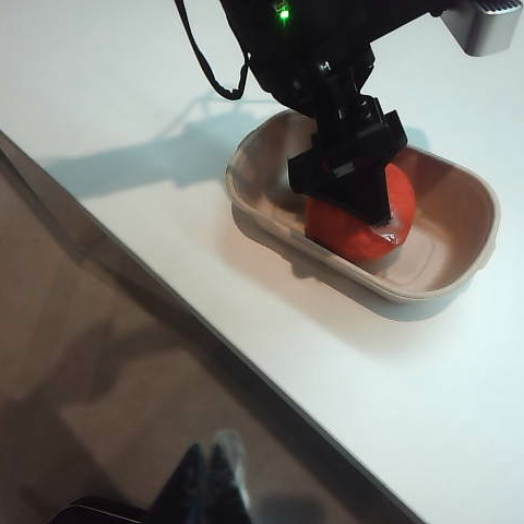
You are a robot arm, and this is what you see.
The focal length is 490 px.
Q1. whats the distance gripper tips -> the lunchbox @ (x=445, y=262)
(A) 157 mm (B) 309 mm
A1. B

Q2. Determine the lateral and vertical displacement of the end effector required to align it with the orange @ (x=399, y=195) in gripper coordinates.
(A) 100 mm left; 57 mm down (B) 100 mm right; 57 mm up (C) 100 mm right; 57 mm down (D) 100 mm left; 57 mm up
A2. C

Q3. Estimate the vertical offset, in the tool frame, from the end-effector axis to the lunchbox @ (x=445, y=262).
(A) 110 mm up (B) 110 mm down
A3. B

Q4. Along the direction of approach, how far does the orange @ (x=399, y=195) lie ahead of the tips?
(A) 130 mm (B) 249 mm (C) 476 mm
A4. B

